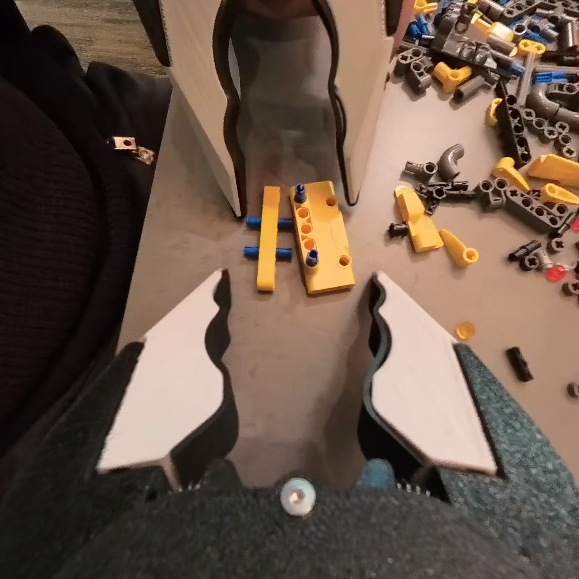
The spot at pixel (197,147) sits 0.18 m from the camera.
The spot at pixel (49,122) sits 0.24 m from the camera.
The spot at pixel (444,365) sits 0.08 m from the camera.
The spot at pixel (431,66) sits 0.18 m from the camera.
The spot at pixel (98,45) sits 1.12 m from the camera.
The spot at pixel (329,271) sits 0.15 m from the camera.
